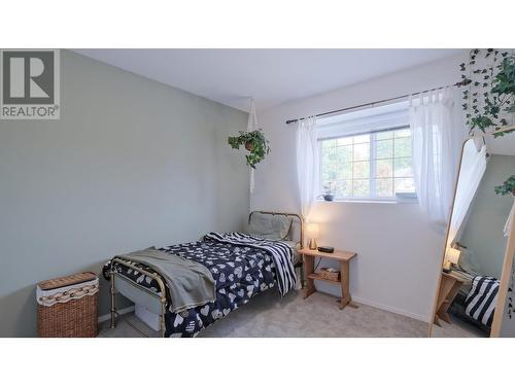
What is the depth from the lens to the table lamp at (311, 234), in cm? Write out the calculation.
Edges: (312, 222), (312, 249)
Real size across the line of sight ≈ 34.1 cm
Apparent size = 249 - 222 = 27 px
Focal length ≈ 230 px
Depth = focal length * real size / apparent size = 230 * 34.1 / 27 = 290.5 cm
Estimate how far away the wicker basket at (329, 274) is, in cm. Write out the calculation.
Edges: (319, 272), (339, 274)
Real size across the line of sight ≈ 23.7 cm
Apparent size = sqrt((339 - 319)^2 + (274 - 272)^2) = 20 px
Depth = focal length * real size / apparent size = 230 * 23.7 / 20 = 272.6 cm
